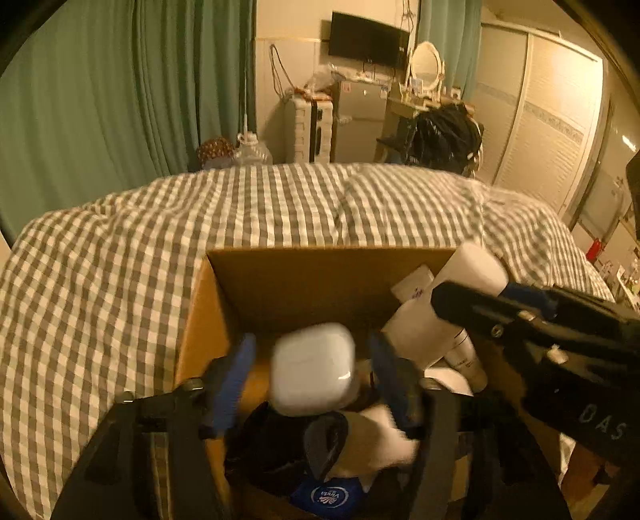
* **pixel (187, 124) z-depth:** 1533 mm.
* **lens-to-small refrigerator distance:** 1467 mm.
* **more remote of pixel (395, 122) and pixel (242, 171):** Pixel (395, 122).
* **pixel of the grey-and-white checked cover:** (100, 280)
